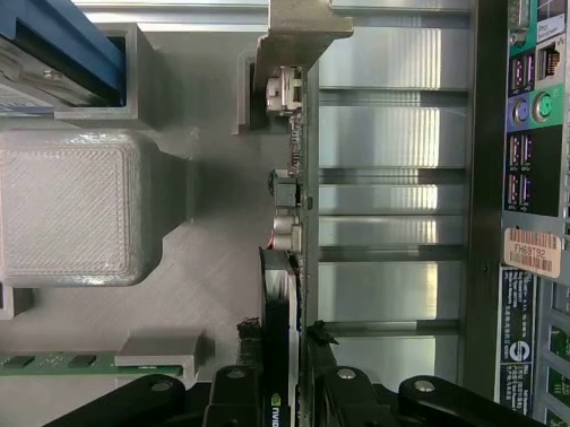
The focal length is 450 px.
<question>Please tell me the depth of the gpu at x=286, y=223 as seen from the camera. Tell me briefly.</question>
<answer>About 15.3 cm from the camera.</answer>
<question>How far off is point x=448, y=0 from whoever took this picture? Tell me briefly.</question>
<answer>It's 22.4 cm away.</answer>
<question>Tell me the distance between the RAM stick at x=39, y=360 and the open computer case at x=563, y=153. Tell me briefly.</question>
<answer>Close to 24.6 cm.</answer>
